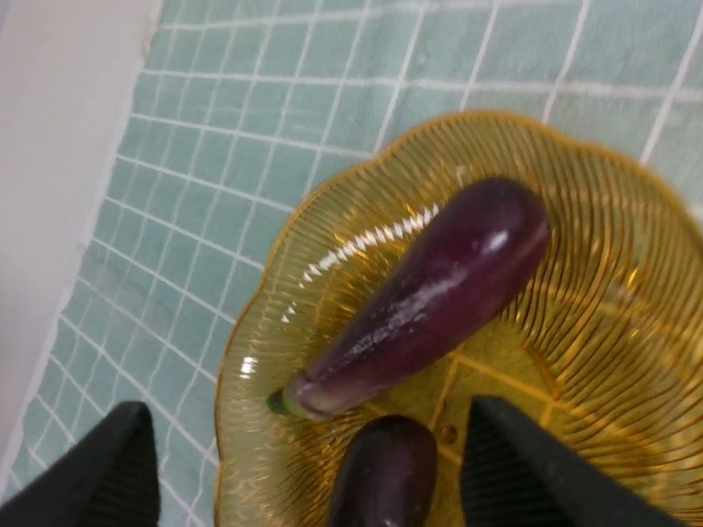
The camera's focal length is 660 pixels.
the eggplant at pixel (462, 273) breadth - 3.8 cm
